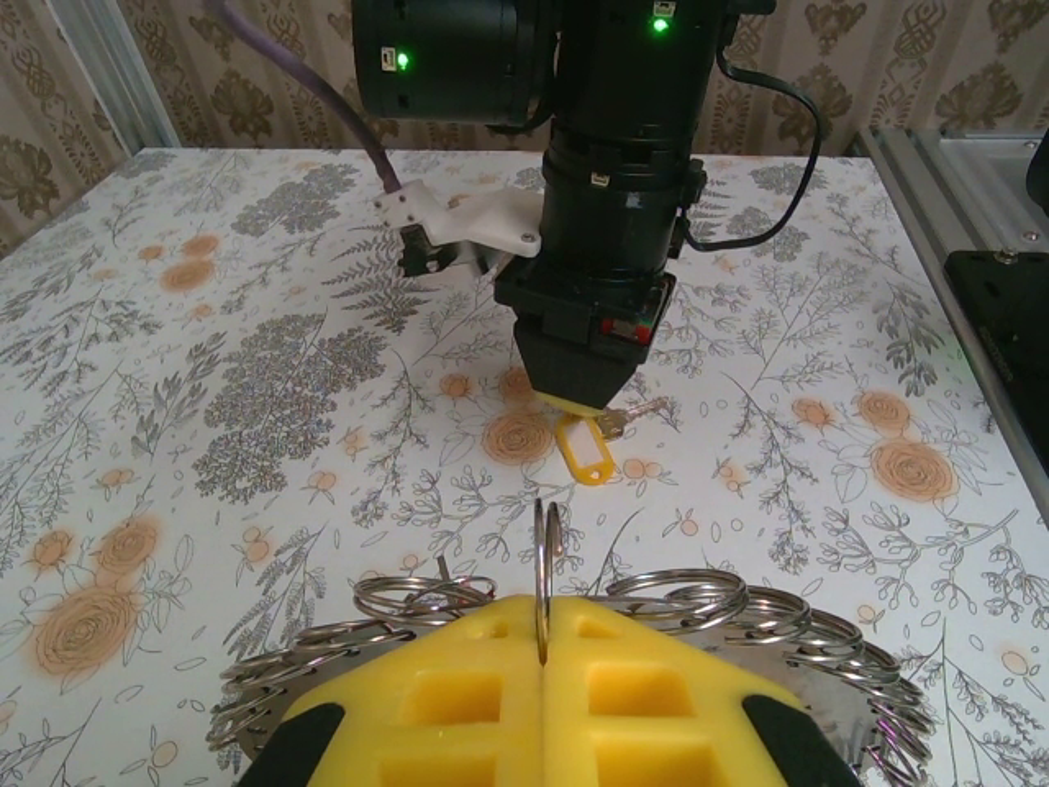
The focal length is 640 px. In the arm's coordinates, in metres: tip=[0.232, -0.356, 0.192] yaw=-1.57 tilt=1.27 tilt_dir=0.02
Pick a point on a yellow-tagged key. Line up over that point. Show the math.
Yellow-tagged key: at (582, 454)
Spot straight below the gripper: below the picture
Error right in the picture ≈ 0.012 m
Error up in the picture ≈ 0.179 m
Picture right, in the arm's axes = (cos(yaw), sin(yaw)) = (cos(-1.57), sin(-1.57)) = (0.001, -1.000)
Picture up, in the arm's axes = (-sin(yaw), cos(yaw)) = (1.000, 0.001)
Move = error right × picture right + error up × picture up = 0.012 × (0.001, -1.000) + 0.179 × (1.000, 0.001) = (0.179, -0.012) m
Goal = tip + move = (0.232, -0.356) + (0.179, -0.012) = (0.411, -0.368) m
Distance to move = √(0.179² + (-0.012)²) = 0.179 m
Lined up already (within 0.02 m)? 0.179 ≥ 0.02, so no
